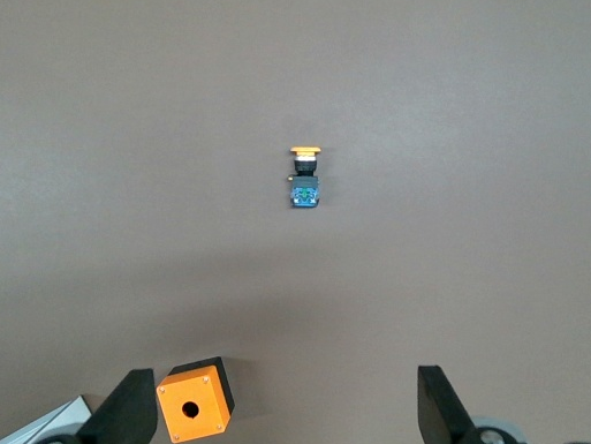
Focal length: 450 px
Prompt: Less than 90 cm between the lens and the spot at pixel [235, 58]? (Y/N)
Response: Y

Prompt: How far back from the lens is the spot at pixel [148, 5]? Roughly is fine.
Response: about 59 cm

Prompt: Give the depth of the spot at pixel [216, 78] relative to the camera. Roughly is fine.
Response: about 60 cm

Prompt: Tell me the distance between the camera and the spot at pixel [380, 407]. Roughly is fine.
Response: about 62 cm

Prompt: What depth does the camera see the spot at pixel [158, 141] at? Roughly is fine.
Response: about 61 cm

Prompt: Looking at this photo, what's the depth of the spot at pixel [187, 173]? Roughly is fine.
Response: about 61 cm

